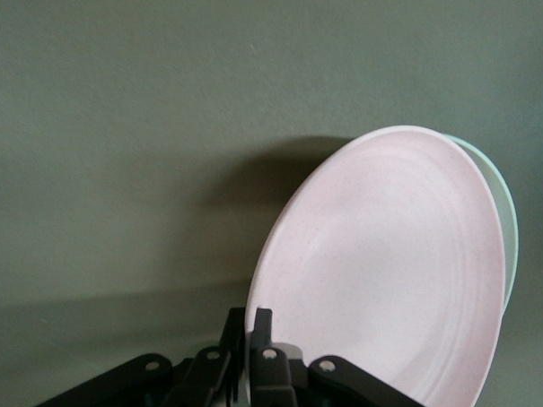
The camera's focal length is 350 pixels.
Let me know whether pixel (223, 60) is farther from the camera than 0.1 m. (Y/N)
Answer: Y
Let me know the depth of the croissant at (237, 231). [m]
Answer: I don't see the croissant anywhere in the frame.
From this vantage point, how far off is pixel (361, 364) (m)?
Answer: approx. 0.207 m
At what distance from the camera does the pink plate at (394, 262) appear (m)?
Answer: approx. 0.215 m
